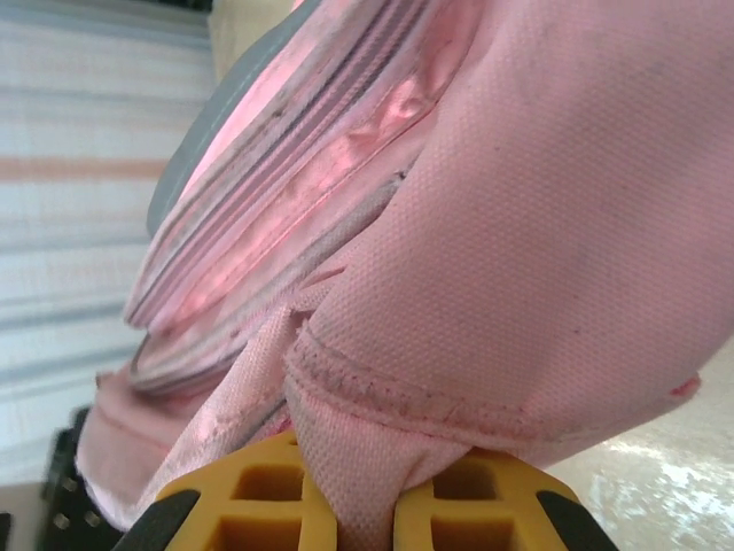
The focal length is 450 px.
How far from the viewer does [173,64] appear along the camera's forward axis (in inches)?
30.64

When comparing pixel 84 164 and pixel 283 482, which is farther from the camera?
pixel 84 164

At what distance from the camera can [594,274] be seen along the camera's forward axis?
6.2cm

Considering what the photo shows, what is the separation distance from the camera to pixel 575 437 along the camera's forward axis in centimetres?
6.8

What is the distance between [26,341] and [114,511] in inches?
23.51

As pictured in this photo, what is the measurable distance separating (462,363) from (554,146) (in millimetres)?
31

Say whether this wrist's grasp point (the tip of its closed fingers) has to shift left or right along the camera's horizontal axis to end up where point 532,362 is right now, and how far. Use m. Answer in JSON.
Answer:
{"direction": "right", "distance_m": 0.023}

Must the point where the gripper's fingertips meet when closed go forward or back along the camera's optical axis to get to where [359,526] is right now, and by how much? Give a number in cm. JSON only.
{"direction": "back", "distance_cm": 3.4}

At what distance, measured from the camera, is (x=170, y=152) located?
30.44 inches

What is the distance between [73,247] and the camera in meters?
0.695

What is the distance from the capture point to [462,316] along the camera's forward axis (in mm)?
62

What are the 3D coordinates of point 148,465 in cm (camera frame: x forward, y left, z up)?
(20.8, 10.3, -9.0)

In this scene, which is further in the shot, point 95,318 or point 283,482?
point 95,318

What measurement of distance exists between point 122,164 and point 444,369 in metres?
0.814

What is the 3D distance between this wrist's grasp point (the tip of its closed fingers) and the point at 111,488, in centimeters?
18.2

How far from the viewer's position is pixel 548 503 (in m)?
0.060

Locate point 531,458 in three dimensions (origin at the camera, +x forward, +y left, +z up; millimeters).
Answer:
(70, -26, -29)

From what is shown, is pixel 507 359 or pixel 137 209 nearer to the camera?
pixel 507 359

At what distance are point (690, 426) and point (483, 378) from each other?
0.218 meters

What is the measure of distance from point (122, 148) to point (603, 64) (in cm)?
82.8

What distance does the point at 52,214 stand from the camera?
0.681 metres

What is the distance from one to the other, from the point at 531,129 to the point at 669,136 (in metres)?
0.018

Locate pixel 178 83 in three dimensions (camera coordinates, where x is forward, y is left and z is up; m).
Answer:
(0.782, 0.335, 0.336)

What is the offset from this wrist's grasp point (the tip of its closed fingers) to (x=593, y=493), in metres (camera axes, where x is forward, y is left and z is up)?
(0.174, -0.134, -0.096)

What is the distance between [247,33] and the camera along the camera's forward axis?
24.89 inches
